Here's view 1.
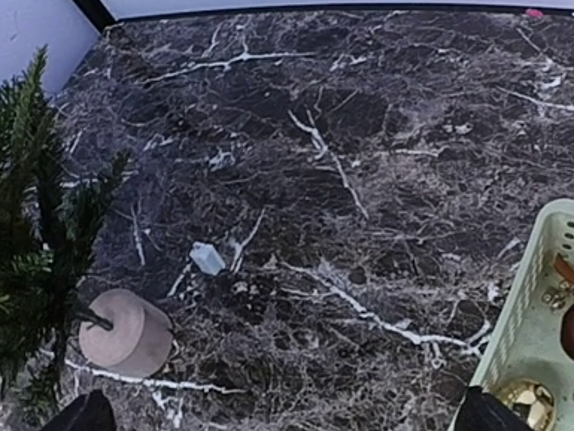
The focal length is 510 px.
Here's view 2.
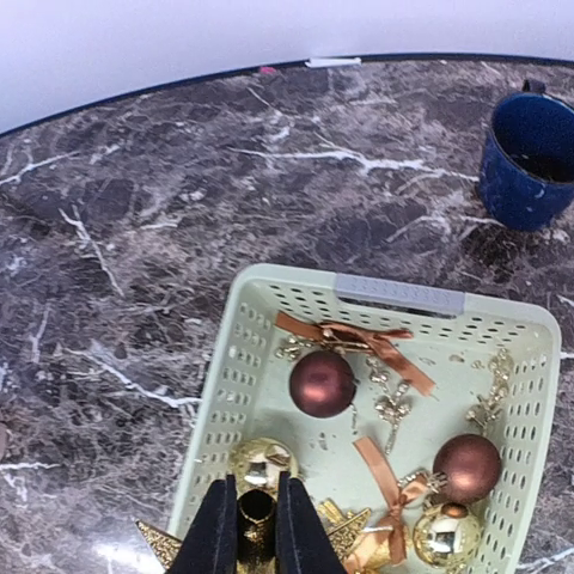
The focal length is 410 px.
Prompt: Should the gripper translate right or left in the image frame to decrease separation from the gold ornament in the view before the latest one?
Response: right

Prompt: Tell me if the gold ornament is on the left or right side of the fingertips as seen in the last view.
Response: left

